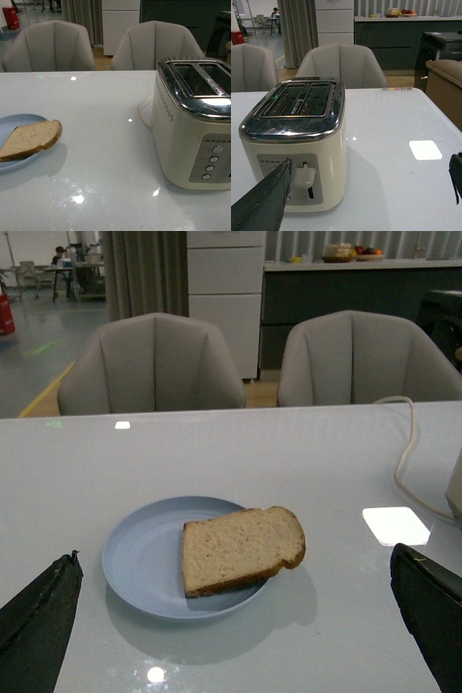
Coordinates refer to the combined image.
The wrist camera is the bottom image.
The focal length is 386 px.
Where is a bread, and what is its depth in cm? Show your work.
Pixel: (238, 546)
Endpoints: (181, 563), (303, 533)
Apparent span = sqrt((303 - 181)^2 + (563 - 533)^2) = 126 px
True span: about 13.6 cm
Distance from the camera = focal length * true span / apparent span = 386 * 13.6 / 126 = 41.7 cm
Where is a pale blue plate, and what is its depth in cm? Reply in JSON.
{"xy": [143, 559], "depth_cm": 45.0}
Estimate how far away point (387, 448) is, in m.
0.680
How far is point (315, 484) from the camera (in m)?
0.588
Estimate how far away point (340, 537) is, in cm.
47.9
